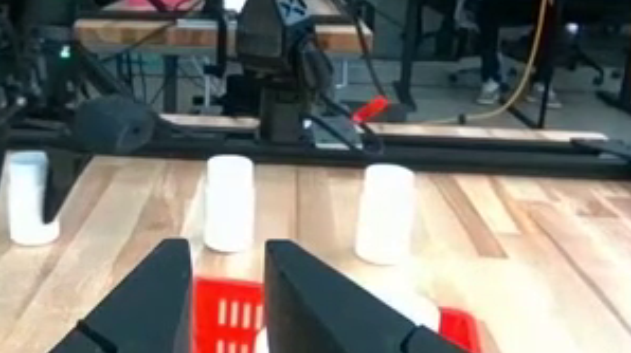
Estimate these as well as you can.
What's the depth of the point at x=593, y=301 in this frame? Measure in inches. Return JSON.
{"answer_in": 20.9}

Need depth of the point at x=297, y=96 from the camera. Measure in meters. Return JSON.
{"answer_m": 0.755}

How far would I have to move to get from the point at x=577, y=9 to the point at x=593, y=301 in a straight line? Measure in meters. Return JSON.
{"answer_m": 3.628}

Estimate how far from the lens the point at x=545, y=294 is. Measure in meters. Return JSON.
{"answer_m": 0.534}

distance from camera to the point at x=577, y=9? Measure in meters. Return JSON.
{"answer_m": 3.847}

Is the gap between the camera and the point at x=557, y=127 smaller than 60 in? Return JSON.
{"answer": false}

